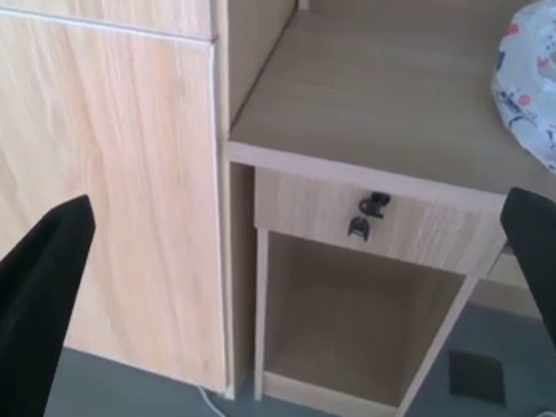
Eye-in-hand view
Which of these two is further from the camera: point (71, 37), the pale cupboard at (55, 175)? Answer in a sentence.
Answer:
The pale cupboard at (55, 175) is the more distant one.
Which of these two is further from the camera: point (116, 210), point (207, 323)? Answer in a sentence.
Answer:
Point (207, 323) is the more distant one.
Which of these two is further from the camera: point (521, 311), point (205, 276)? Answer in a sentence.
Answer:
Point (521, 311) is the more distant one.
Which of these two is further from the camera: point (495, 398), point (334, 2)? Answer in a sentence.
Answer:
Point (495, 398) is the more distant one.
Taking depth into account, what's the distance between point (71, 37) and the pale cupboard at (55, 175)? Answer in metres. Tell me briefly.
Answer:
~0.215 metres
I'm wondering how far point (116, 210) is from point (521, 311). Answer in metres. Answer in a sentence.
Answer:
I get 0.945 metres.
